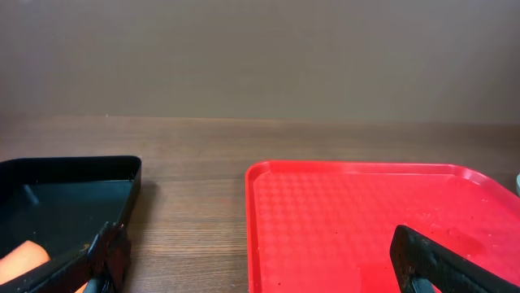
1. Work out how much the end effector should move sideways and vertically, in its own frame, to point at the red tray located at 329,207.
The alignment correction needed for the red tray located at 329,207 in gripper coordinates is 9.6 centimetres right and 16.4 centimetres down.
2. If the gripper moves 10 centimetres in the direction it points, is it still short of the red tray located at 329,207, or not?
Yes.
